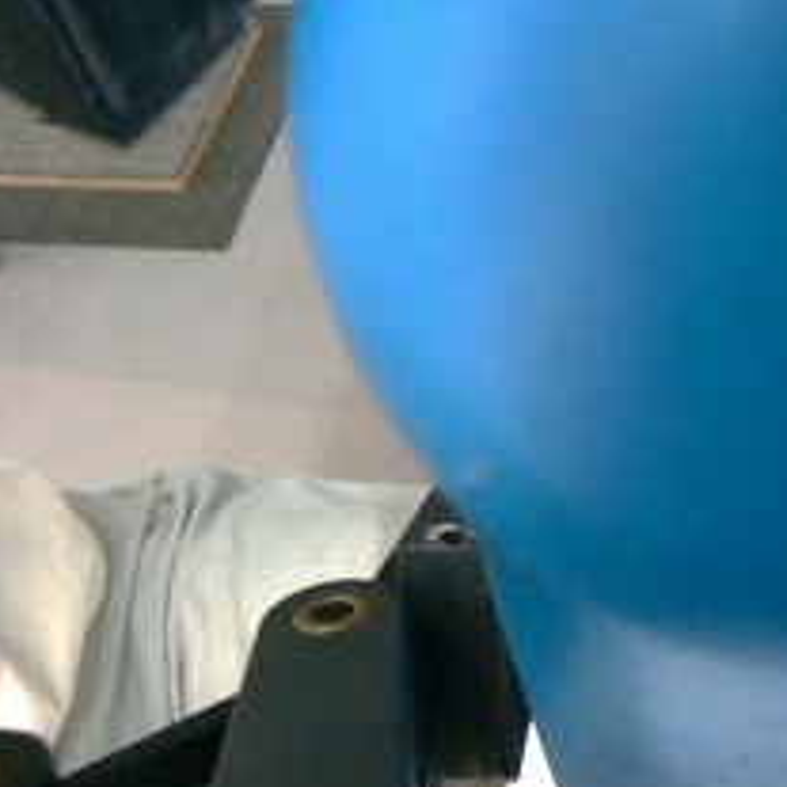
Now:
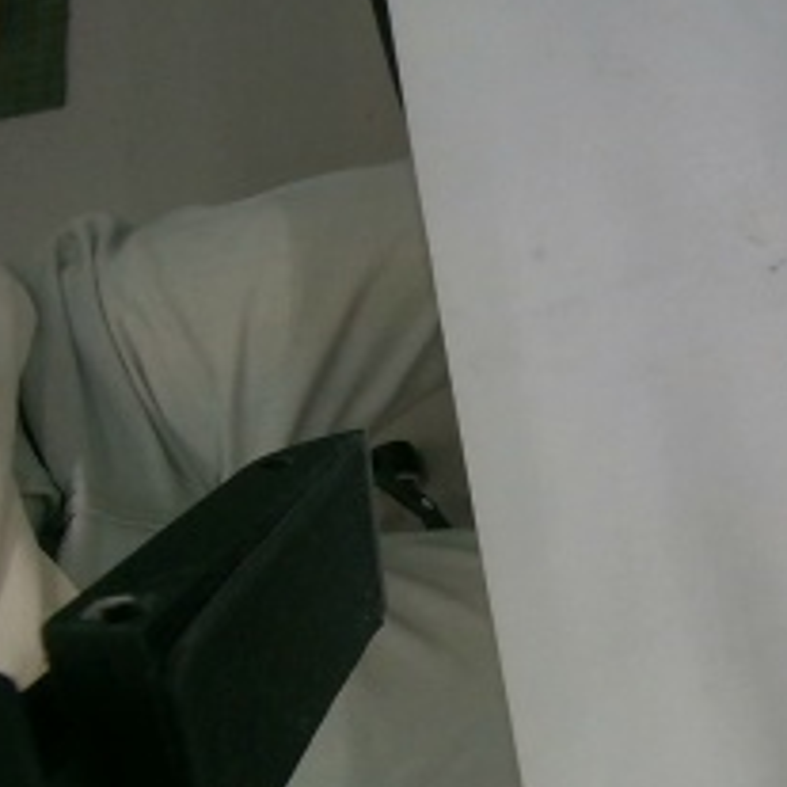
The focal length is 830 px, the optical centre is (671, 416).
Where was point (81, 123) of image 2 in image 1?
[234, 269]
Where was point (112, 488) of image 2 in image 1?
out of view
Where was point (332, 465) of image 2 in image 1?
on the gripper
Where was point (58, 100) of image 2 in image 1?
[222, 245]
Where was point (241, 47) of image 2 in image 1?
hidden
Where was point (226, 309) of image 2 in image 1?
hidden
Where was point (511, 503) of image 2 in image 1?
out of view
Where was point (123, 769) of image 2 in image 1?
on the gripper
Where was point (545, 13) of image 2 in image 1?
hidden
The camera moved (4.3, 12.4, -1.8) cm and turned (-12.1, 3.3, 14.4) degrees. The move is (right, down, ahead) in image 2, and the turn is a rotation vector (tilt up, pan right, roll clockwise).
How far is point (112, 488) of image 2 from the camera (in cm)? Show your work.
Match in image 1: out of view, so can't triangulate
Estimated depth ≈ 40.6 cm
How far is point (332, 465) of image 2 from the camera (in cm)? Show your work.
Match in image 1: it moves with the camera, so can't triangulate
Estimated depth ≈ 8.4 cm
